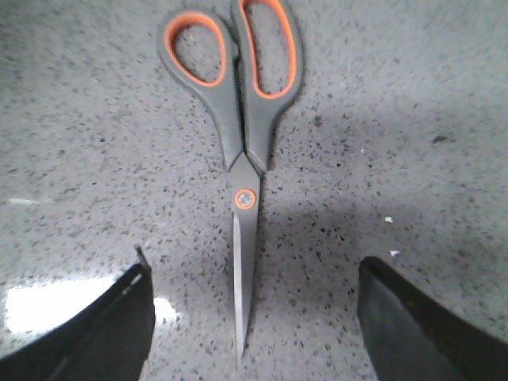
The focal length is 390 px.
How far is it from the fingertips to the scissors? Estimated at 10.5 cm.
